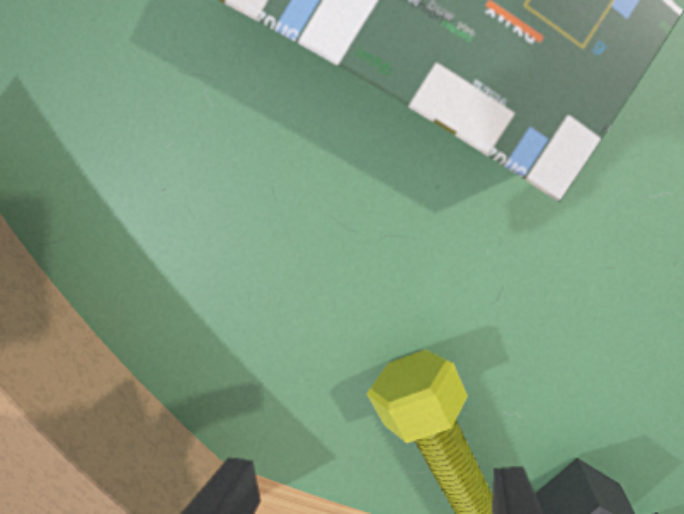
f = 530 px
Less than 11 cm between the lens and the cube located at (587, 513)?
nope
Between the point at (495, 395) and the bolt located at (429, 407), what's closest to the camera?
the bolt located at (429, 407)
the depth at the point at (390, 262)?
16.0 cm
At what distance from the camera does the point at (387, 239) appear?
15.8 cm
